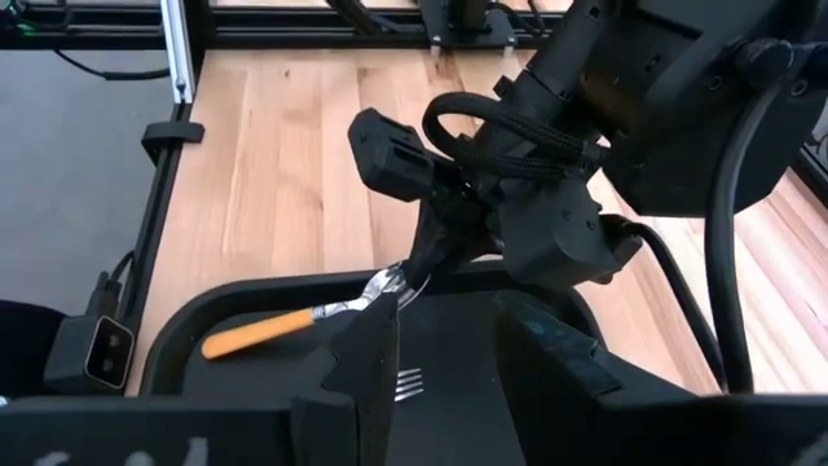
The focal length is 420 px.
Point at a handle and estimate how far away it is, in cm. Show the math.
Location: (230, 341)
Edges: (202, 350), (311, 314)
Apparent span = sqrt((311 - 202)^2 + (350 - 314)^2) = 115 px
Physical span: about 8.9 cm
Depth = focal length * physical span / apparent span = 420 * 8.9 / 115 = 32.5 cm
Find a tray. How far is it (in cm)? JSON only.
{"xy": [453, 429], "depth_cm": 31.7}
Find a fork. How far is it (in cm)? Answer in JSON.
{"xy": [409, 377], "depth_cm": 33.6}
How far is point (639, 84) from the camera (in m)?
0.154
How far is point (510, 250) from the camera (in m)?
0.216
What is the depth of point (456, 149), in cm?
21.9
